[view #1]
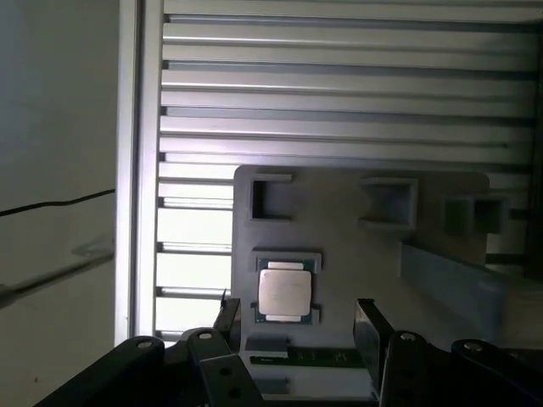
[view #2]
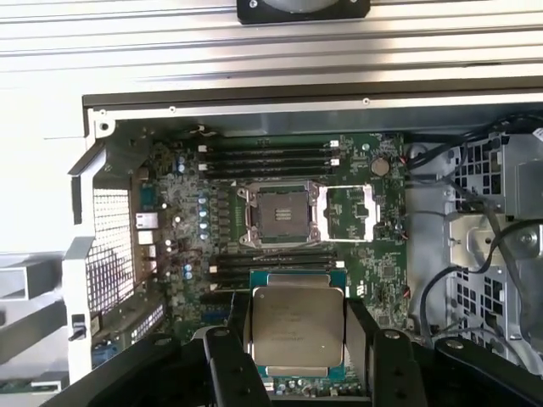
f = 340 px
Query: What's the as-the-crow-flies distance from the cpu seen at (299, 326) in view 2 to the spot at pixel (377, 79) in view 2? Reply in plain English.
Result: Around 0.177 metres.
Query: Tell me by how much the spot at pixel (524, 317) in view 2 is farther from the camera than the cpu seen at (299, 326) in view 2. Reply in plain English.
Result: That's about 0.134 metres.
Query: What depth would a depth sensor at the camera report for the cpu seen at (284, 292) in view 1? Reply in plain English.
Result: 0.272 metres or so.
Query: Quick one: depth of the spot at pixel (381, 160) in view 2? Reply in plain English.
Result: I'd say 0.384 metres.
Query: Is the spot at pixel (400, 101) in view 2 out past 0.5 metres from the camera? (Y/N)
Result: N
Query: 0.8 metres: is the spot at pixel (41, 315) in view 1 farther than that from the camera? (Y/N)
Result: Y
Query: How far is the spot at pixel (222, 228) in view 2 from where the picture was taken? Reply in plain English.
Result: 0.385 metres or so.
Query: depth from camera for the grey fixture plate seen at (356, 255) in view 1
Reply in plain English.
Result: About 0.285 metres.
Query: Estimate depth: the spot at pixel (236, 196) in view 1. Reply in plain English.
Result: It's roughly 0.286 metres from the lens.
